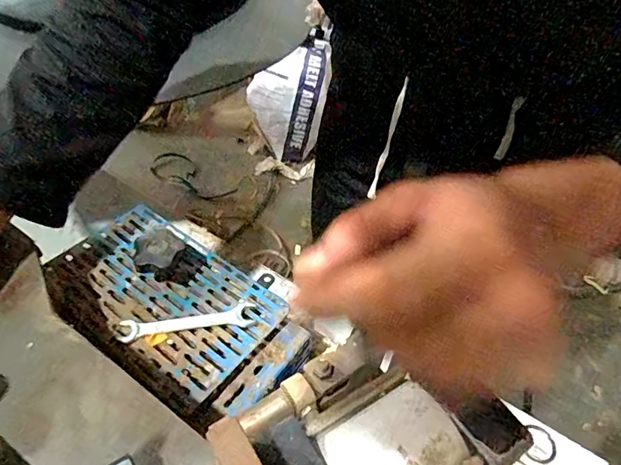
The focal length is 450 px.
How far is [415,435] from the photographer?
0.219 metres

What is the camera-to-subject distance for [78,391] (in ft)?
0.965

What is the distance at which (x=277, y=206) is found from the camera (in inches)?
67.91

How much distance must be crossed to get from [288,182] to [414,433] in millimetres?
1612

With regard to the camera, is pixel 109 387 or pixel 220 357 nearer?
pixel 109 387

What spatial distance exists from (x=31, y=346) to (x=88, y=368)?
46mm

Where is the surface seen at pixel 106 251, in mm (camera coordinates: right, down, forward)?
(-209, 20, 459)

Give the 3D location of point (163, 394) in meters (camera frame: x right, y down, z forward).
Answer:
(-0.117, 0.128, 0.357)

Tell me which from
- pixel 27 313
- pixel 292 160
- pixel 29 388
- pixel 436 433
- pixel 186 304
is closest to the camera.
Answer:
pixel 436 433

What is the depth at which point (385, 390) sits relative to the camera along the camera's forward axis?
24.0 centimetres

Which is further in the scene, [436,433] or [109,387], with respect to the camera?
[109,387]

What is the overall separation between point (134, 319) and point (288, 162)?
58.86 inches

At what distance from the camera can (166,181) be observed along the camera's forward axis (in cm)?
174.4

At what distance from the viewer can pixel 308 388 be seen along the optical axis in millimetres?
320

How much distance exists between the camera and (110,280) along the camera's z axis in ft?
1.425

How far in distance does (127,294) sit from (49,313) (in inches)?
3.77

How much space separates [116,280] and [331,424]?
0.293 meters

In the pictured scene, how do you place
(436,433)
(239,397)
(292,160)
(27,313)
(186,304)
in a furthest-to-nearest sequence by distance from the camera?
(292,160)
(186,304)
(239,397)
(27,313)
(436,433)

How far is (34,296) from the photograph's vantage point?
0.342m

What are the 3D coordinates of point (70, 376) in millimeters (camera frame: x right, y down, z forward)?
(-161, 97, 301)

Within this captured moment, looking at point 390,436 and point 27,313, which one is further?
point 27,313

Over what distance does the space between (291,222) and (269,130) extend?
1.368 ft

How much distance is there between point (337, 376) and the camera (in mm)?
326
